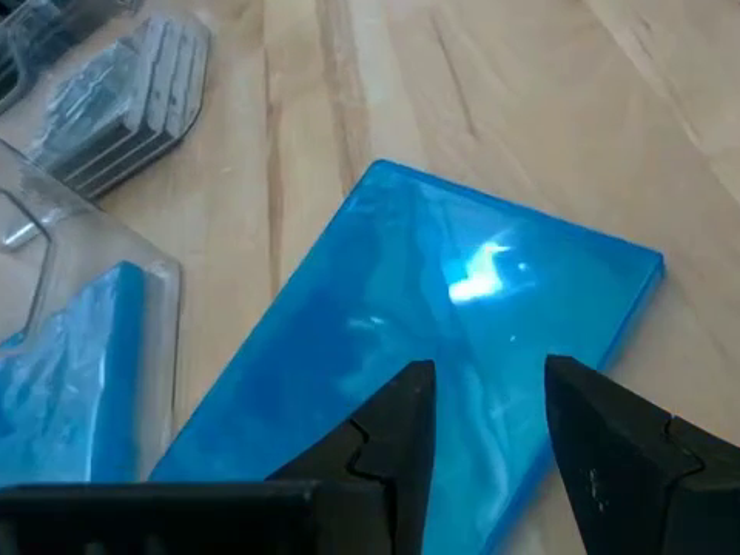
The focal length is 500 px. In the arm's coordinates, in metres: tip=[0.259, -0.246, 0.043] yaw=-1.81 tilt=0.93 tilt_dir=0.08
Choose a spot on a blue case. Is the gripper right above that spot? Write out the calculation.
Blue case: pixel (444, 276)
Where the gripper would land: (546, 428)
Gap right in the image ≈ -0.032 m
Gap up in the image ≈ 0.059 m
Image right, in the arm's axes = (cos(yaw), sin(yaw)) = (cos(-1.81), sin(-1.81)) = (-0.237, -0.972)
Image up, in the arm's axes = (-sin(yaw), cos(yaw)) = (0.972, -0.237)
Move = gap right × image right + gap up × image up = -0.032 × (-0.237, -0.972) + 0.059 × (0.972, -0.237) = (0.065, 0.017) m
New position = tip + move = (0.259, -0.246) + (0.065, 0.017) = (0.324, -0.229) m
Length of the move = √(0.065² + 0.017²) = 0.067 m
Lined up (within 0.02 m)? 0.067 ≥ 0.02, so no
